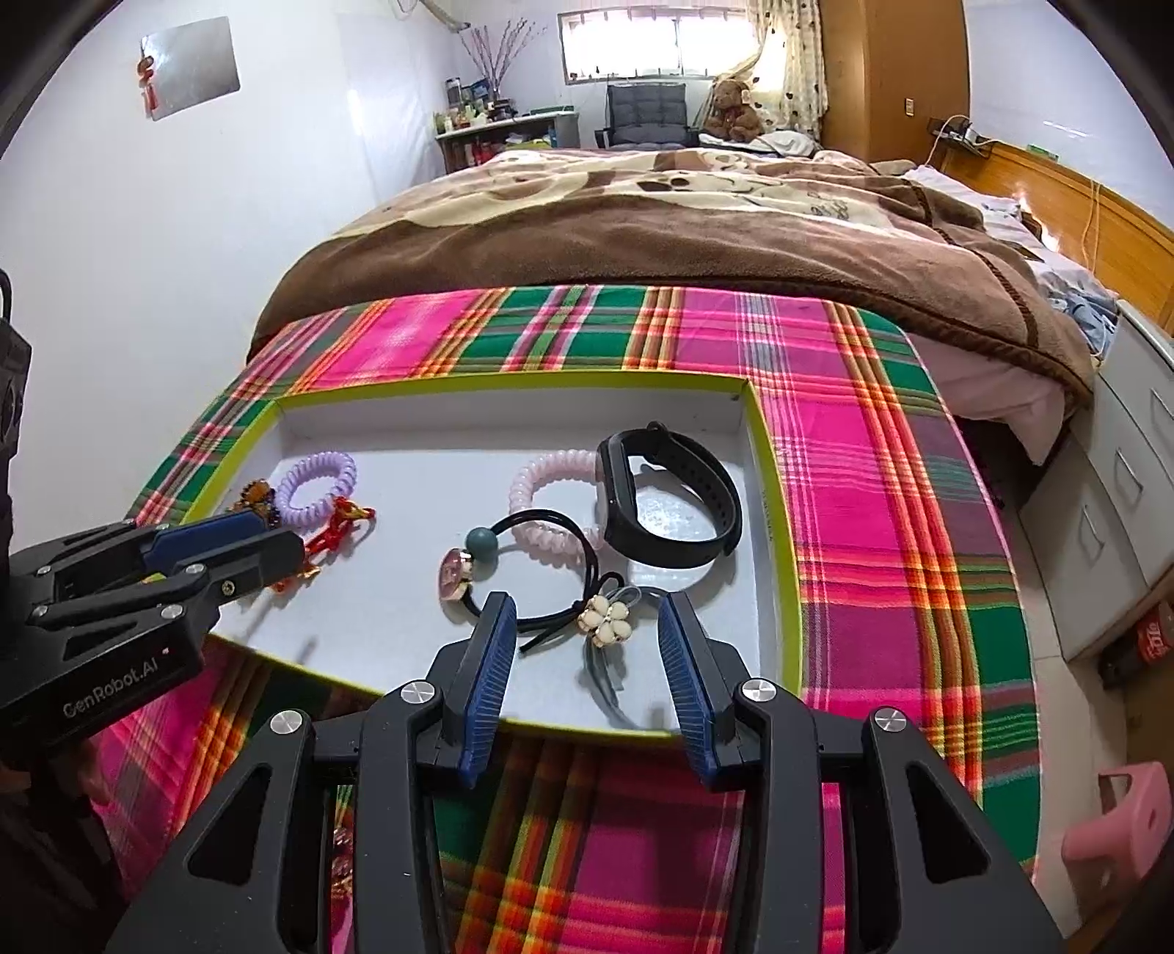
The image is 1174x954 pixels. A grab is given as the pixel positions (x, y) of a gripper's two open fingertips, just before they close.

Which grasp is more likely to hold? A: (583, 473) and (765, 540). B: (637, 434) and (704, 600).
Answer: B

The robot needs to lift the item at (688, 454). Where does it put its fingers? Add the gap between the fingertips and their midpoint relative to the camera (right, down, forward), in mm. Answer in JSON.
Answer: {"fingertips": [[583, 459], [704, 609]], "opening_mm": 86, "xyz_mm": [21, 13, 173]}

